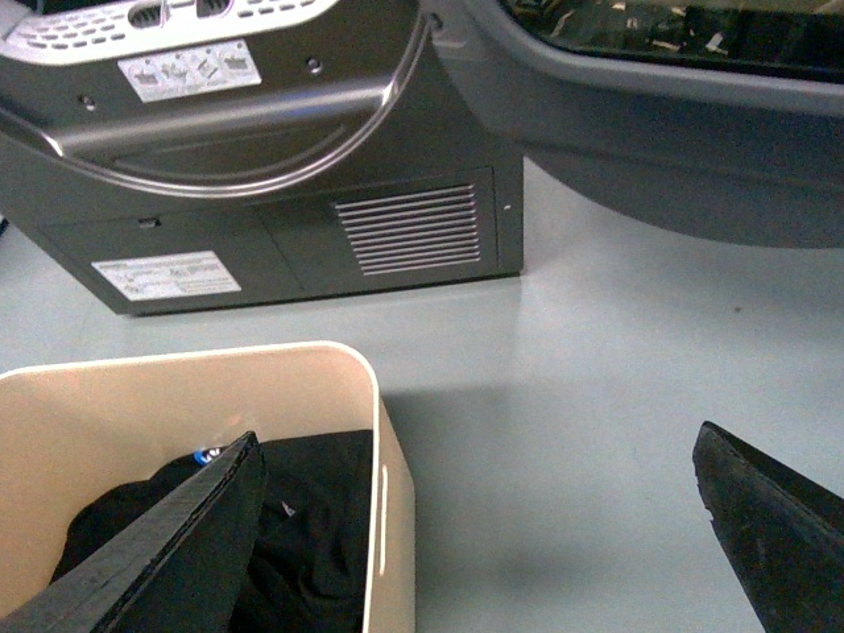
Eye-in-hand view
On the wrist cam picture, the black garment at [306, 579] is away from where the fingers aim, vertically, by 14.0 in down.
From the hand's current position, the black garment at [306, 579] is to the left.
In this image, the depth of the black garment at [306, 579] is roughly 18.1 in.
